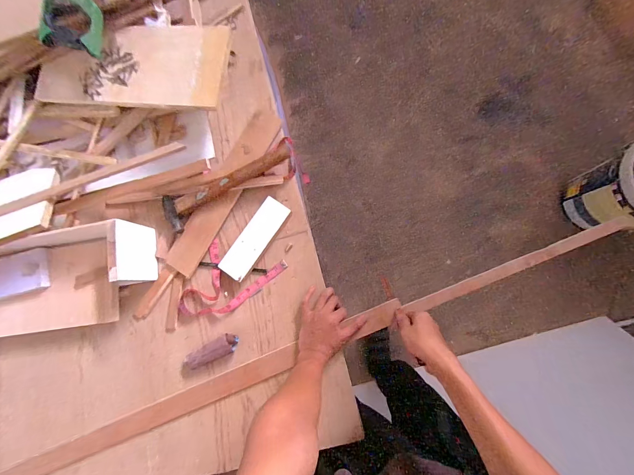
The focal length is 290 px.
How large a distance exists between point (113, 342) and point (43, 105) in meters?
0.551

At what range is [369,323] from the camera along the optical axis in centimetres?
58.0

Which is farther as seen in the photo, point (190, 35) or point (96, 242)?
point (96, 242)

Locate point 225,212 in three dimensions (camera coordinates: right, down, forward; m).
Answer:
(-0.207, -0.057, 0.664)

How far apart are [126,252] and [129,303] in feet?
0.450

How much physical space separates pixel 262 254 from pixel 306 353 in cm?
22.2

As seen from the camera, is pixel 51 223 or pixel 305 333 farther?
pixel 51 223

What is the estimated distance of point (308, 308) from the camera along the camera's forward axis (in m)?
0.593

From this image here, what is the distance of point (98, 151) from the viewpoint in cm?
66.0

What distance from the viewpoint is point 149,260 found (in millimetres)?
649

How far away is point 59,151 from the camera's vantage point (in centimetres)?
65.2

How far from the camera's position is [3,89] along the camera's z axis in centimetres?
67.2

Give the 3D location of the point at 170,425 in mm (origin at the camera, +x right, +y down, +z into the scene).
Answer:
(-317, 407, 630)

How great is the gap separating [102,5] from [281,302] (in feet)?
2.193

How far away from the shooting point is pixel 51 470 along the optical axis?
0.647m

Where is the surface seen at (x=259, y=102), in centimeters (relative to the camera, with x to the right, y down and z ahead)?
(-13.9, -32.7, 70.9)

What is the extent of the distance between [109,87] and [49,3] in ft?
0.489

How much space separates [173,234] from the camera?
2.150 ft

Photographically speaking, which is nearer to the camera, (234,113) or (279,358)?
(279,358)

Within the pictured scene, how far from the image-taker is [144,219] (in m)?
0.713

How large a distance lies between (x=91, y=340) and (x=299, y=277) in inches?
19.98
